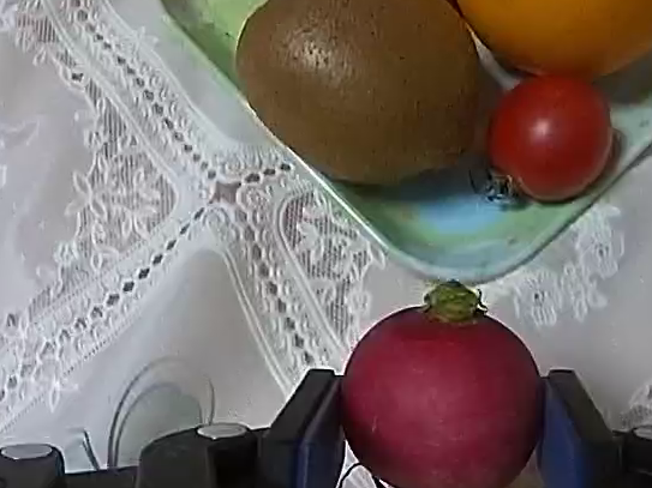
Which one is physically more compact, the brown kiwi located at (356,64) or the reddish fruit located at (436,389)? Answer in JSON.

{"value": "reddish fruit"}

In the image, to move the reddish fruit located at (436,389) to the brown kiwi located at (356,64), is the direction down or up? Answer in JSON.

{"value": "up"}

With the gripper camera fixed, should the reddish fruit located at (436,389) be shifted right or left to centre it horizontally? Answer in JSON.

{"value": "left"}

what's the camera-frame offset from the pale green rectangular plate located at (449,227) to the reddish fruit located at (436,389) (left/right, up/down, forward/back)? Report lengths in inches. Count left and up and forward as positive. Answer in JSON.

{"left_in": 0.1, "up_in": -0.8, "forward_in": -4.1}

If someone dragged the reddish fruit located at (436,389) to the brown kiwi located at (356,64), would that drag bring the object closer to the camera or farther from it? Answer in JSON.

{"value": "farther"}

